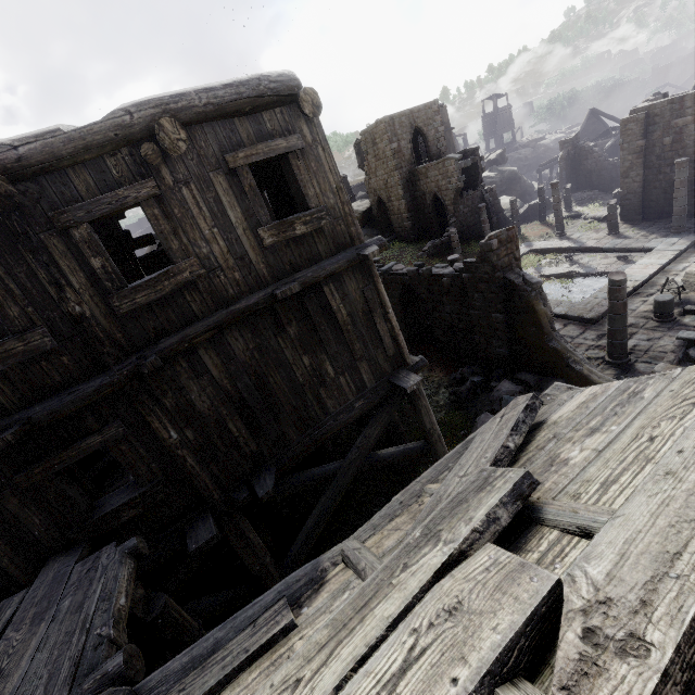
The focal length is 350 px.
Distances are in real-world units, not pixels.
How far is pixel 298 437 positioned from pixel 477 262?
849cm

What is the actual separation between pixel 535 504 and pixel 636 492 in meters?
0.56

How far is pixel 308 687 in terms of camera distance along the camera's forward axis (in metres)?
1.58

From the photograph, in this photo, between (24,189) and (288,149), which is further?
(288,149)

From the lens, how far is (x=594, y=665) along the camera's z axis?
1030 millimetres

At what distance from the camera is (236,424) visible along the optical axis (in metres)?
5.89

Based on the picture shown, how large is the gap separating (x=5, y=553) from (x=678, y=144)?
32.6 m

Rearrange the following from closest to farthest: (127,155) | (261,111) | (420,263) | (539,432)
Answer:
1. (539,432)
2. (127,155)
3. (261,111)
4. (420,263)

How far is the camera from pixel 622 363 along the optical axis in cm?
1235

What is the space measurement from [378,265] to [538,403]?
1533 cm

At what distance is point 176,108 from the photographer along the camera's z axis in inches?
187

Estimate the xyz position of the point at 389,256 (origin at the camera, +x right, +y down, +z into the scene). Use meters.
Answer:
(3.63, -7.87, 30.17)

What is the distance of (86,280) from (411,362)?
5974 mm

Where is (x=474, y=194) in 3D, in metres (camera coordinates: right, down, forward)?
(10.58, -12.76, 29.06)

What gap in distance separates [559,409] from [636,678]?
107 inches

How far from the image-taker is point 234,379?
19.0ft

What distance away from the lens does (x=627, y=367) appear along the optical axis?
12.2m

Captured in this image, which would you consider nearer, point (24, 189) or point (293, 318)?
point (24, 189)

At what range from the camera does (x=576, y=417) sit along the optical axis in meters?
2.97

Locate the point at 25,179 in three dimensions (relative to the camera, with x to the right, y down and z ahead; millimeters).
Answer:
(-3923, -2044, 4234)

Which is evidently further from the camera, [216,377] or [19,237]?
[216,377]

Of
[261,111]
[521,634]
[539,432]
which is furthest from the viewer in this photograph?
[261,111]

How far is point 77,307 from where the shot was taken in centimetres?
464
